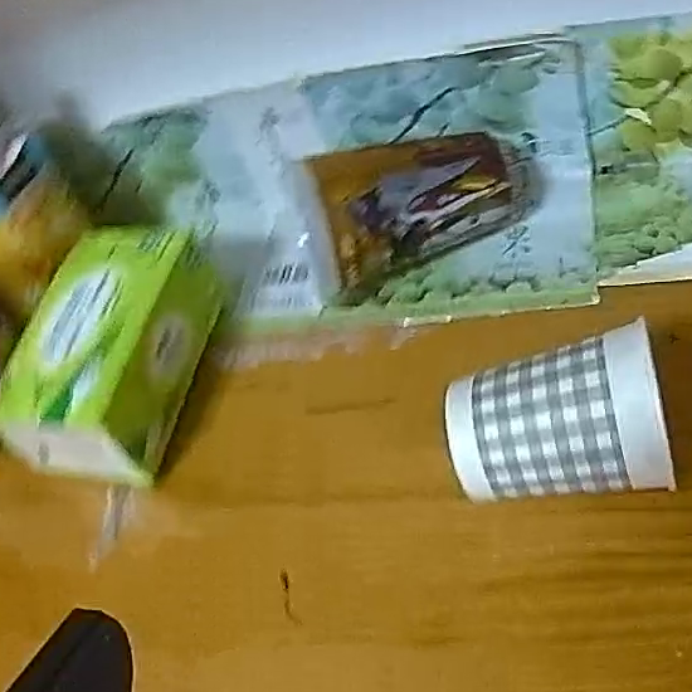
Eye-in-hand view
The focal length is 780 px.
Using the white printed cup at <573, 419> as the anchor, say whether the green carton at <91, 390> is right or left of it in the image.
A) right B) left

B

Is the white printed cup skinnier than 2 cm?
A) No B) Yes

A

